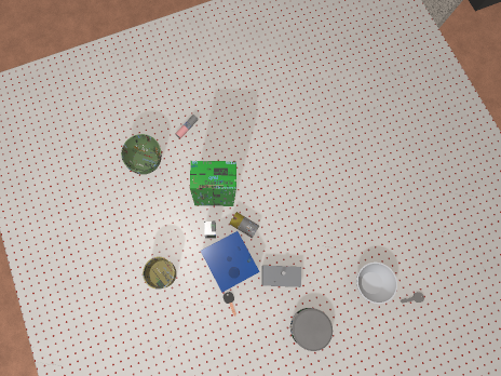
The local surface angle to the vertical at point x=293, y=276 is 90 deg.
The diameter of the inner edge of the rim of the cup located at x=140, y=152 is 3.4in.
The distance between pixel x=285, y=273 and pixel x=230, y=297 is 5.2in.
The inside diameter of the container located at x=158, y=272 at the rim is 2.4in.
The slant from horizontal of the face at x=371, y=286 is 1 deg.
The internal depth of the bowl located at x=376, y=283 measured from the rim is 1.2in.
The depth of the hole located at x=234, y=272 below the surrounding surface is 0.7in.
